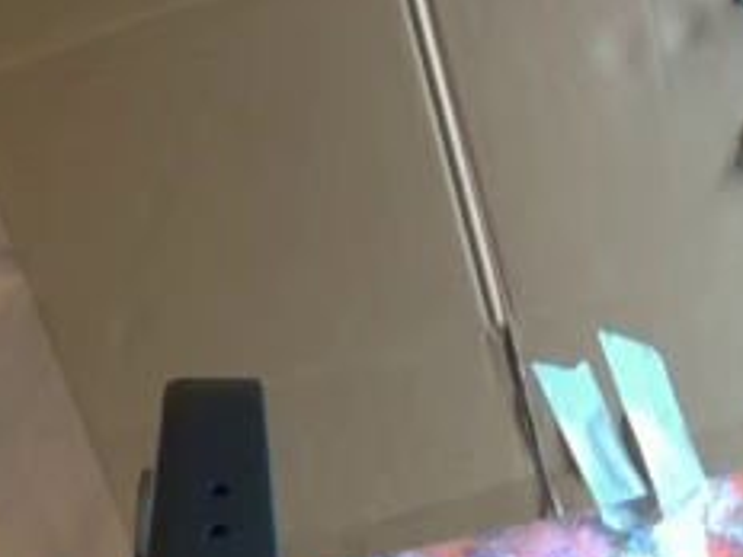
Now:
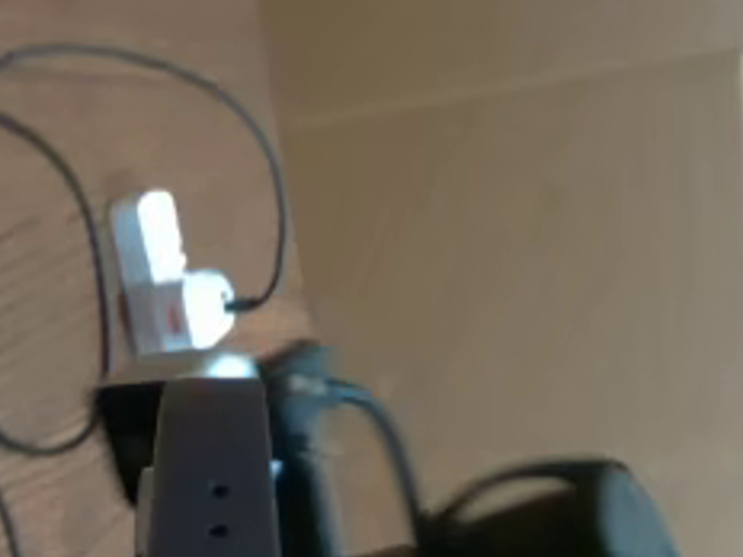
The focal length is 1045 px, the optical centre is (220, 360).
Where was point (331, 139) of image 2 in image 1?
[4, 88]
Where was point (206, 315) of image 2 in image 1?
out of view
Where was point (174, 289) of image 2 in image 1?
out of view
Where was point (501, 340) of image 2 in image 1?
[216, 264]
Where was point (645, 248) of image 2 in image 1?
[333, 148]
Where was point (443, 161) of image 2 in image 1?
[123, 94]
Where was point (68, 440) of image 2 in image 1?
out of view
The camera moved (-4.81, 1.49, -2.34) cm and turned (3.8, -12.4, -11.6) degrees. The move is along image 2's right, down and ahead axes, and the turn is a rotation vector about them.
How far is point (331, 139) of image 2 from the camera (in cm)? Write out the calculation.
Match in image 1: (4, 88)
Lens distortion: small
Corrected for the turn = (4, 88) rotated by (-3.8, 12.4, 11.6) degrees = (283, 150)
Parallax in x = 283 - 331 = -48 px
Pixels from centre = 283 - 220 = 63 px
Depth = (focal length · move right - pixels from centre · move ahead) / parallax = (1045 · (-4.81) - 63 · (-2.34)) / (-48) = (-5026.45 - (-147.42)) / (-48) = -4879.03 / (-48) = 101.6 cm
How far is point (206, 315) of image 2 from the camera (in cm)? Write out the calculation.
Match in image 1: out of view, so can't triangulate
Depth ≈ 69.3 cm
